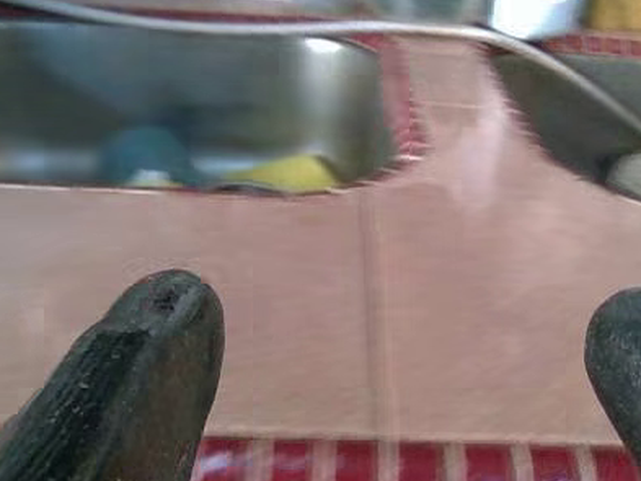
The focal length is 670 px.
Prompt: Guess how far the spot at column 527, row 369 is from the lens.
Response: Approximately 21.8 centimetres.

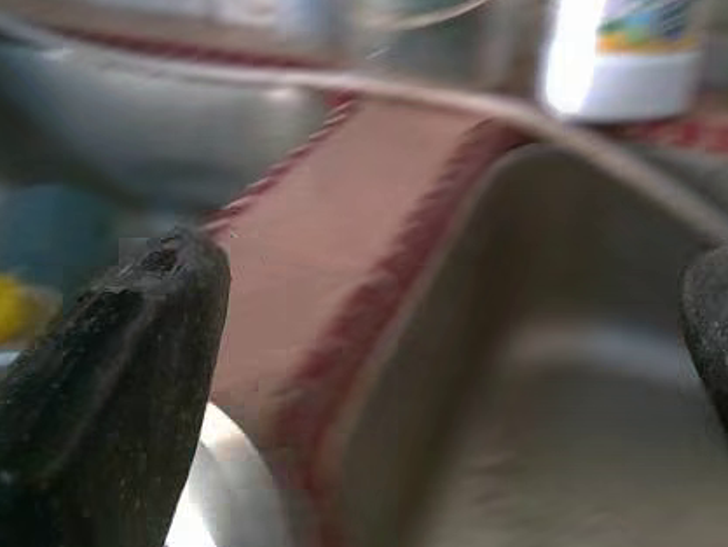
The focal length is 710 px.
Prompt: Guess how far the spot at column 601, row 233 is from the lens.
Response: Approximately 39.3 centimetres.

